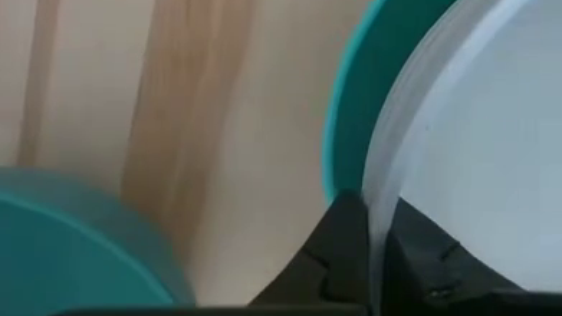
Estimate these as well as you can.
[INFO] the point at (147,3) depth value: 18.5 centimetres
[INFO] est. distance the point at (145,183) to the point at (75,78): 5.2 centimetres
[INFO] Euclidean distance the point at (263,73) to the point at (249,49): 1.2 centimetres
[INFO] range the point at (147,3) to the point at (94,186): 8.1 centimetres
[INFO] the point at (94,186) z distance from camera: 20.7 centimetres
